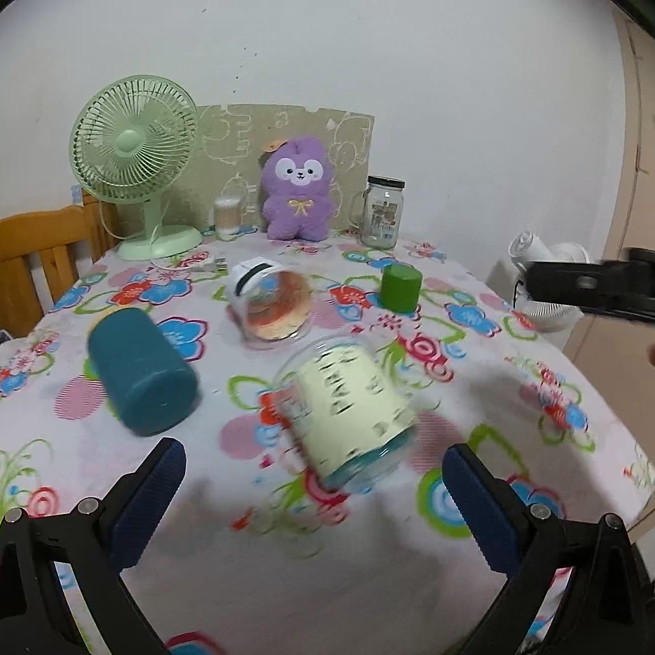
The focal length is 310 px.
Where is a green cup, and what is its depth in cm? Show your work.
Location: (401, 286)
Edges: (380, 284), (420, 291)
Size in pixels = √((420 - 380)² + (291 - 284)²) = 41 px
Physical size ≈ 5.0 cm
Distance = focal length × physical size / size in pixels = 310 × 5.0 / 41 = 37.8 cm
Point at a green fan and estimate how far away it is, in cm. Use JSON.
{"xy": [138, 167], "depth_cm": 35.1}
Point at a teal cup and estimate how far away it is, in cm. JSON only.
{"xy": [140, 371], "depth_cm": 17.6}
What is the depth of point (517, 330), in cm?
36.7
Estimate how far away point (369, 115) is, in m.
0.528
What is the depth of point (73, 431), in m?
0.185
